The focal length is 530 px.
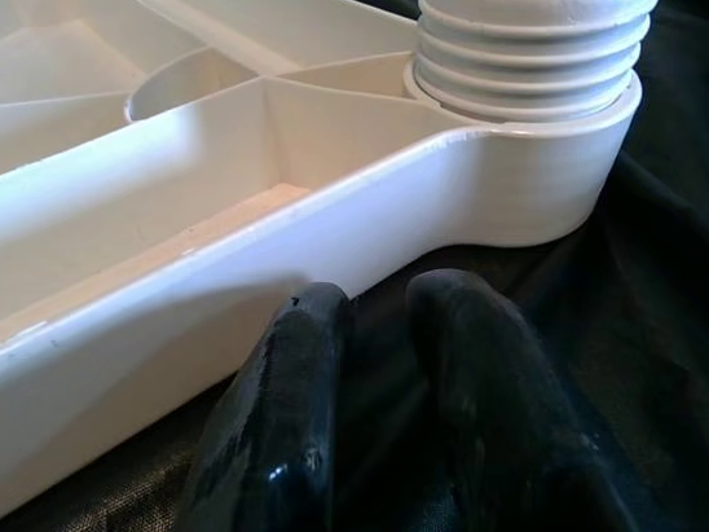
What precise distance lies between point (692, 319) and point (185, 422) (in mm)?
108

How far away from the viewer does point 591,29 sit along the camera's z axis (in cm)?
9.6

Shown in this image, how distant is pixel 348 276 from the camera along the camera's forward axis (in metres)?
0.113

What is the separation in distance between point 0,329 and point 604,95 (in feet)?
0.469

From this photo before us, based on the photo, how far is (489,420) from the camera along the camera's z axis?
2.47 inches

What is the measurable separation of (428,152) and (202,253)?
0.051 m

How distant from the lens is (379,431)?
96 millimetres

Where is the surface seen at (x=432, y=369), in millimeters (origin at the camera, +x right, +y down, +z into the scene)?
(12, 16, 82)

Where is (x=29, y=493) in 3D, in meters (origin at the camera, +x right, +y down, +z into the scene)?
(-0.059, 0.041, 0.094)

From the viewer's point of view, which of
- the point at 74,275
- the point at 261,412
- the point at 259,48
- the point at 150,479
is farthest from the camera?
the point at 259,48

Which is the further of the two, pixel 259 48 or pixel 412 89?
pixel 259 48

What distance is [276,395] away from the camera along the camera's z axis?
0.208ft

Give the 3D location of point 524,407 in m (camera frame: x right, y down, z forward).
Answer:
(0.020, 0.016, 0.061)

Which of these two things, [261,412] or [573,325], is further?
[573,325]

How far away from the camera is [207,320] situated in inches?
3.66

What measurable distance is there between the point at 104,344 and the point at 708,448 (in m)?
0.105

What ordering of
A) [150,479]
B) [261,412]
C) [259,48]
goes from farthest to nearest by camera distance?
1. [259,48]
2. [150,479]
3. [261,412]

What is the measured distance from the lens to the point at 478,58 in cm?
10.2

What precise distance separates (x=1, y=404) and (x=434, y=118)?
0.318ft

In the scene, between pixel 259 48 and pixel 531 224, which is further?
pixel 259 48

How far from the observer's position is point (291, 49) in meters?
0.203

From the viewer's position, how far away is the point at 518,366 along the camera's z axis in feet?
0.218

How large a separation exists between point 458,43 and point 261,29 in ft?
0.440
